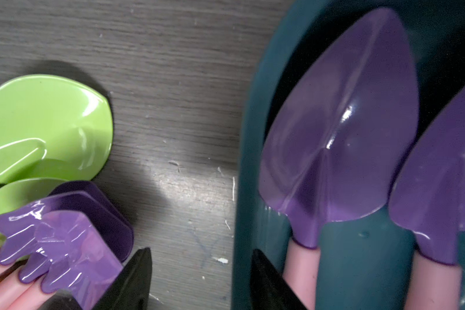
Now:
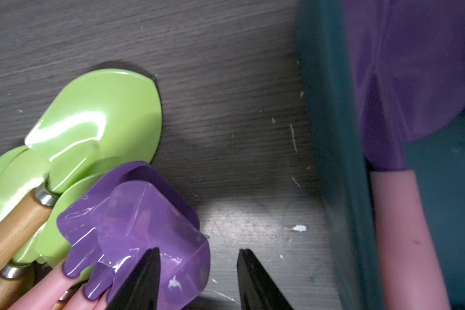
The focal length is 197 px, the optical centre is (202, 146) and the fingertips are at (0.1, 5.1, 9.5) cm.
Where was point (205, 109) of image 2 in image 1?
[157, 141]
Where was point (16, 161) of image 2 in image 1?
out of view
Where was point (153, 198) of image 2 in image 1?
[85, 225]
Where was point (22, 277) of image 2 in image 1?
out of view
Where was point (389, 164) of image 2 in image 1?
[304, 238]
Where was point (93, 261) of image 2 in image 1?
[30, 250]
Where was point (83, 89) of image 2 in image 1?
[26, 90]
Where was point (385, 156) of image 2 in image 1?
[304, 230]
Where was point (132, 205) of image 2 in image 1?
[68, 224]
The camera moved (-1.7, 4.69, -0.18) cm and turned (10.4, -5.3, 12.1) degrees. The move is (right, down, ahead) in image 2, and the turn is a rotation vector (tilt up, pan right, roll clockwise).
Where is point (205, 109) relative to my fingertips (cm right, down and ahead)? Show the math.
Same point in image 1: (157, 141)
Lens distortion: small
With the camera's turn undone = (157, 141) rotated by (-10.4, 5.3, -12.1) degrees = (179, 184)
Disparity in y = 184 − 109 = 75 px
Pixels from centre = 184 − 146 = 38 px
Depth = (focal length × move down − pixels from centre × move ahead) / disparity = (197 × 4.69 − 38 × (-0.18)) / 75 = (923.93 − (-6.84)) / 75 = 930.77 / 75 = 12.4 cm
Right of the camera ≈ 0.2 cm
Down from the camera ≈ -2.1 cm
Offset = (right, down, depth) − fingertips = (0.2, -2.1, 12.4) − (0.1, 5.1, 9.5) = (0.1, -7.2, 2.9) cm
Between the fingers? no
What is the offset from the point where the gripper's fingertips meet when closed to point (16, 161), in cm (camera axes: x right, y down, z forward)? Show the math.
Same point in image 1: out of view, so can't triangulate
Estimated depth ≈ 14.7 cm
Right of the camera = (x − centre x) × depth / focal length = (16 − 202) × 14.7 / 197 = -13.9 cm
Down from the camera = (y − centre y) × depth / focal length = (161 − 146) × 14.7 / 197 = 1.1 cm
Offset = (right, down, depth) − fingertips = (-13.9, 1.1, 14.7) − (0.1, 5.1, 9.5) = (-14.0, -4.0, 5.2) cm
Between the fingers? no
